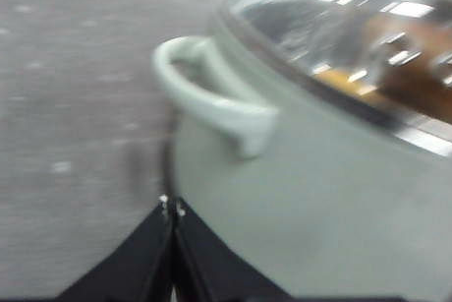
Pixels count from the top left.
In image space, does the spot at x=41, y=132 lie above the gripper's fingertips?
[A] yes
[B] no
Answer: A
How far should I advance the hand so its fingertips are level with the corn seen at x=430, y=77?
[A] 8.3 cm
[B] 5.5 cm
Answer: B
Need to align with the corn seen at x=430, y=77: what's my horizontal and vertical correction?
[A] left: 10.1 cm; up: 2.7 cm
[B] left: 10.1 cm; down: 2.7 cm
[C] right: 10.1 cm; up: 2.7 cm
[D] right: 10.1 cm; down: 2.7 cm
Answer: C
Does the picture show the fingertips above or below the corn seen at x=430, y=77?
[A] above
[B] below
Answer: B
